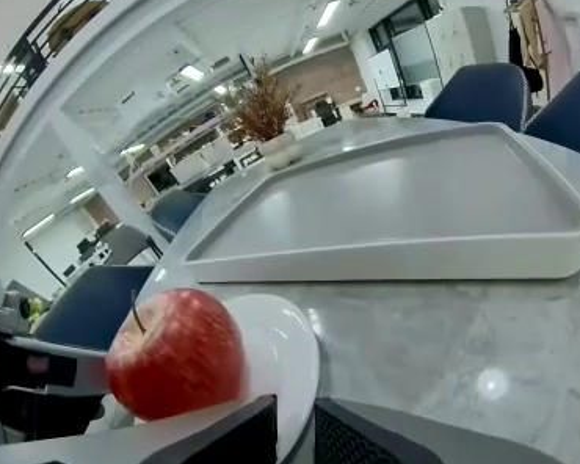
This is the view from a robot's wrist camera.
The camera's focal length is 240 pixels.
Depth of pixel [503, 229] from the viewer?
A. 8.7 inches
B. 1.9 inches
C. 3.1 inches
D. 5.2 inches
D
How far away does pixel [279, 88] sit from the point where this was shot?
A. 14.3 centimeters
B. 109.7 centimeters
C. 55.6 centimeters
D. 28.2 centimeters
C
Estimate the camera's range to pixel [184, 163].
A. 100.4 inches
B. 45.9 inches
A
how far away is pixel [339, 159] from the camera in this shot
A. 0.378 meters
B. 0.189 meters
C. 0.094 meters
A
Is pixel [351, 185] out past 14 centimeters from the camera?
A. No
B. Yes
B
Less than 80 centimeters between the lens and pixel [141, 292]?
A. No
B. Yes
B
